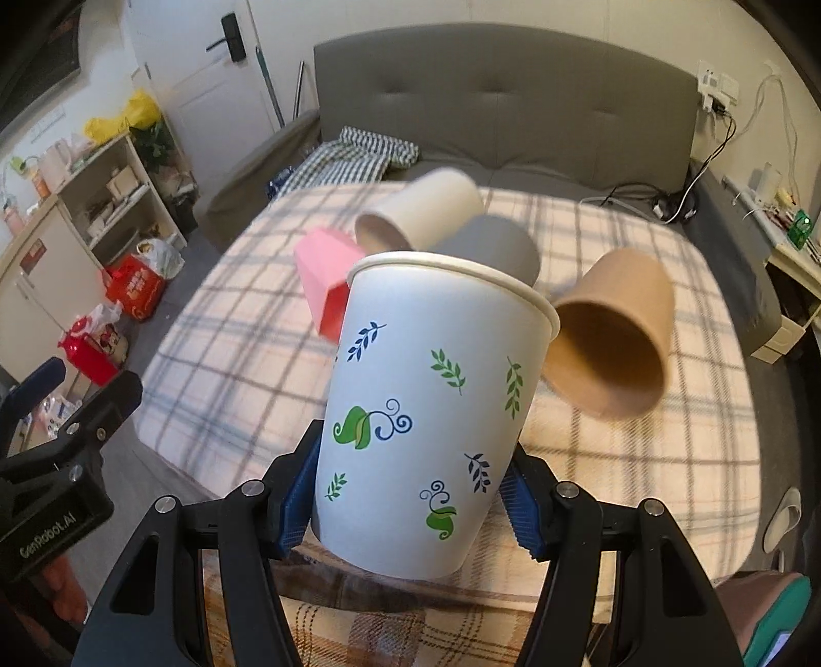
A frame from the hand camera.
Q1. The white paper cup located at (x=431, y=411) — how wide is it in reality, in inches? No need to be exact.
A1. ~2 inches

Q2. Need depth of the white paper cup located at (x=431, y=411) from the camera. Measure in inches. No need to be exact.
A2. ~3 inches

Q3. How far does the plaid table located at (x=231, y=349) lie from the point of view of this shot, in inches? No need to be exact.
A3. ~10 inches

